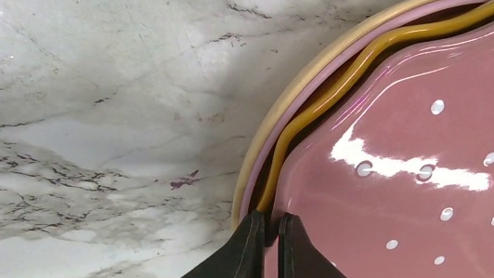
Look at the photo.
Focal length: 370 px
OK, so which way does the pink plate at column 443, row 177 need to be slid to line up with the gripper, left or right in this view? left
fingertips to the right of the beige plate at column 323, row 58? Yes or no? no
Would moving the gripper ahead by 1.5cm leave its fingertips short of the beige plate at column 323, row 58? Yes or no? yes
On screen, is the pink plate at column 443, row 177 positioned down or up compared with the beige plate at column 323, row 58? down
